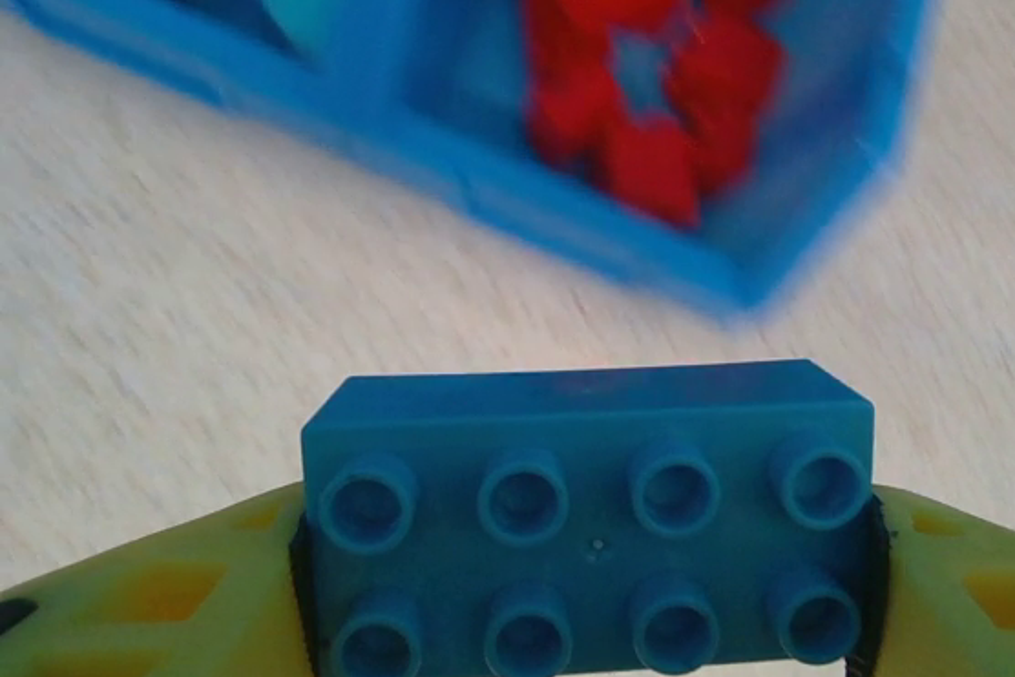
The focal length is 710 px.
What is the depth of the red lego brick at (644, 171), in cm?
27.1
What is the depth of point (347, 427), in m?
0.076
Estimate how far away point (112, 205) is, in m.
0.251
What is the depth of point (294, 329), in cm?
25.6
